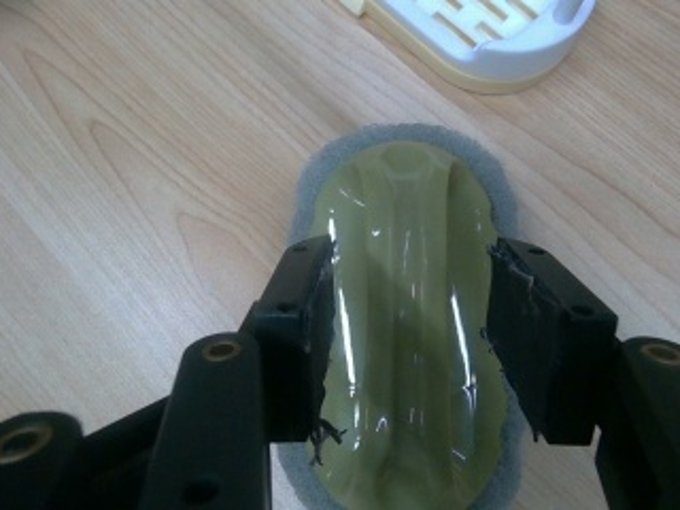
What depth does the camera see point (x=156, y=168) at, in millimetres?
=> I'd say 191 millimetres.
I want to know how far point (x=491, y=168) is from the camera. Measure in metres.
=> Depth: 0.156 metres.
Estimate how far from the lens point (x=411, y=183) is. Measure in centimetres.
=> Roughly 13.6 centimetres from the viewpoint.
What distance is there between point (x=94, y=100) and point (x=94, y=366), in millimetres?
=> Roughly 111 millimetres.
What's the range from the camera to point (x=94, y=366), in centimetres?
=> It's 17.6 centimetres away.
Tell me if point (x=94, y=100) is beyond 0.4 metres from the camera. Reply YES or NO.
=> NO
